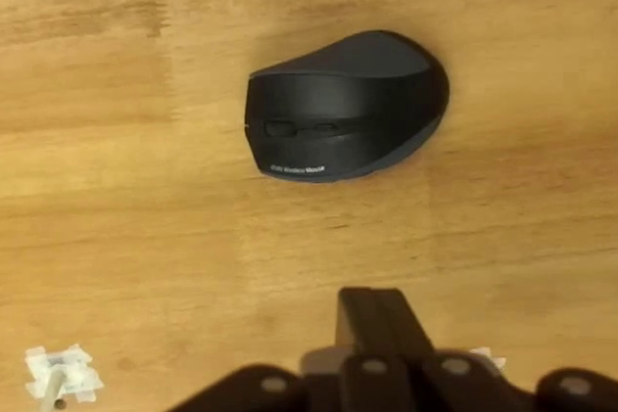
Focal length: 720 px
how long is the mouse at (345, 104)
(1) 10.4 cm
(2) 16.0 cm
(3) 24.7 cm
(1) 10.4 cm
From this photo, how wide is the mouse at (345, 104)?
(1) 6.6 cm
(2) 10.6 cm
(1) 6.6 cm
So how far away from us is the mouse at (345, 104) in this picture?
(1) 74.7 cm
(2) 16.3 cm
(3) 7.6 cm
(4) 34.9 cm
(4) 34.9 cm
